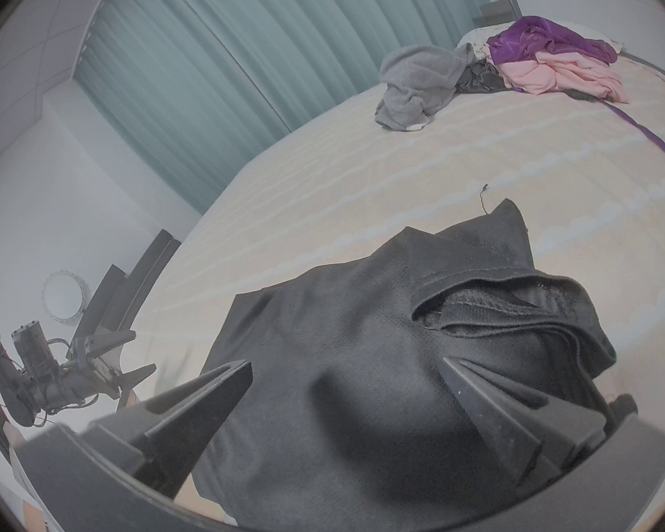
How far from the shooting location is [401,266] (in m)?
0.134

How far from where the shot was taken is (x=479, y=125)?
20.5 cm

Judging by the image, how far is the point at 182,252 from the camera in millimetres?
741

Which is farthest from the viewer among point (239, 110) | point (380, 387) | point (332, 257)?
point (239, 110)

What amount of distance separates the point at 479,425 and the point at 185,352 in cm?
36.2

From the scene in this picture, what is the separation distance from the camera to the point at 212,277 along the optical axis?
14.57 inches

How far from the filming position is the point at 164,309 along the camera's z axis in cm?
46.1

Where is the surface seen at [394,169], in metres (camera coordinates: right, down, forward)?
(0.079, -0.123, 0.243)

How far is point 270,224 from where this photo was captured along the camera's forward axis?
349 mm

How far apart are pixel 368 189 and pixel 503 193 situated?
15.1 centimetres

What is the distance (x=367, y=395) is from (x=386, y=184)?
0.217 metres

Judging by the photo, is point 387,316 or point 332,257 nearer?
point 387,316

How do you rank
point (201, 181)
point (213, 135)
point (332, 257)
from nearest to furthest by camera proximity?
point (332, 257), point (213, 135), point (201, 181)

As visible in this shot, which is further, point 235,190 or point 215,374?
point 235,190

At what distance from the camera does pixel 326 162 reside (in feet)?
1.293

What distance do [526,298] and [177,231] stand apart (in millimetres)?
2744

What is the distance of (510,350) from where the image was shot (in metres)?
0.074

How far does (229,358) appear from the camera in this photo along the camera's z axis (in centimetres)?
18.2

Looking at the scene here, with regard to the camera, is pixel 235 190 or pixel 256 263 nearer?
pixel 256 263

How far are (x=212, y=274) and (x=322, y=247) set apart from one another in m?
0.275

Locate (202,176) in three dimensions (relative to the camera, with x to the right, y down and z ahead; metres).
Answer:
(-1.355, -0.915, 1.838)

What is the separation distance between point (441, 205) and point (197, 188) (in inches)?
99.60

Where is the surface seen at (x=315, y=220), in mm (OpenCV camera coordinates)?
(-22, -60, 271)
